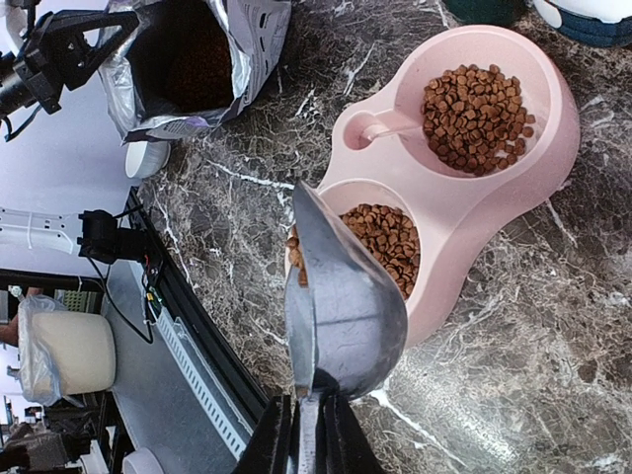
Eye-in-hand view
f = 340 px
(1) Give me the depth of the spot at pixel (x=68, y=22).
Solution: 0.20 metres
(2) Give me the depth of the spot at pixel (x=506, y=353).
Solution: 0.22 metres
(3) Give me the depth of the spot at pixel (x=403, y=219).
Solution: 0.28 metres
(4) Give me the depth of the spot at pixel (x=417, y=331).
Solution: 0.24 metres
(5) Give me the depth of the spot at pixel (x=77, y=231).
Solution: 0.49 metres
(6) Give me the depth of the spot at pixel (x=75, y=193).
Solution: 0.68 metres
